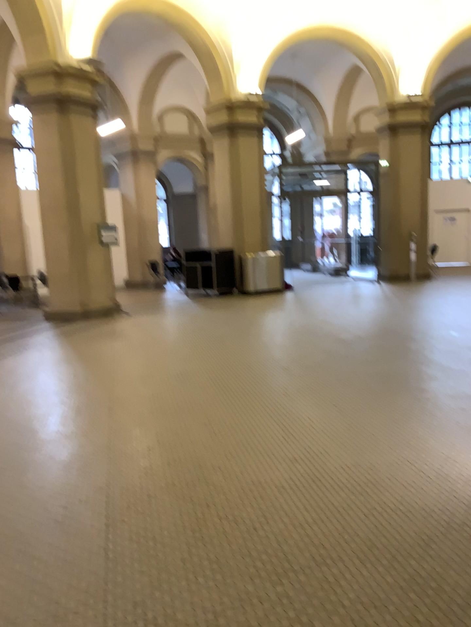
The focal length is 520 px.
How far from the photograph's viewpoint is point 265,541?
8.42 feet

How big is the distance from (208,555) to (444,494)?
1372 millimetres

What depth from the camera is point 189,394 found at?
4926 millimetres

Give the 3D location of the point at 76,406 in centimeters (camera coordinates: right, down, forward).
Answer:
(-144, 86, 471)

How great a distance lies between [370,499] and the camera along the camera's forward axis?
2.91 m

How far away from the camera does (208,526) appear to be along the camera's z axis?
8.92 ft

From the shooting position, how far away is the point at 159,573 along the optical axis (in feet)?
7.78

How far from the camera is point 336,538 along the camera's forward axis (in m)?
2.56

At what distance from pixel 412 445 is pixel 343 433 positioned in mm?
499

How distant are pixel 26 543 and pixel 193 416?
73.9 inches

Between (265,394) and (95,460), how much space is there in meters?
1.76

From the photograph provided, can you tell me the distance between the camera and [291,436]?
3.87 m

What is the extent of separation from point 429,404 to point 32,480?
3.10 m

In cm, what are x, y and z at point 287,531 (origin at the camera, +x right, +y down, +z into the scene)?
(26, 111, 264)

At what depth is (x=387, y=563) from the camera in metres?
2.36

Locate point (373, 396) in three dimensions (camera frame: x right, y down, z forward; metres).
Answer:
(1.20, 0.75, 4.60)

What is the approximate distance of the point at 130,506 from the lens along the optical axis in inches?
117
